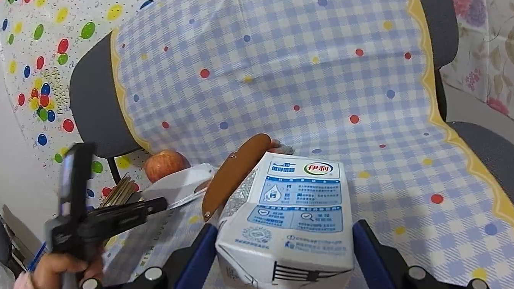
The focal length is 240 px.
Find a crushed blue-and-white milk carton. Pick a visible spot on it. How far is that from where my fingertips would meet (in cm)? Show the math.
Where the fingertips would meet: at (285, 233), depth ≈ 12.9 cm
Crushed blue-and-white milk carton: at (285, 225), depth ≈ 11.4 cm
Ahead = object depth - fingertip depth = 11.4 - 12.9 = -1.5 cm
Right of the fingertips ≈ 0.0 cm
Down from the fingertips ≈ -0.8 cm
Total distance = sqrt(ahead^2 + right^2 + down^2) = sqrt((-1.5)^2 + 0.0^2 + (-0.8)^2) = 1.7 cm
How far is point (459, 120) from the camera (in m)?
0.548
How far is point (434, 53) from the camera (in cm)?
29.8
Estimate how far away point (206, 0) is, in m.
0.302
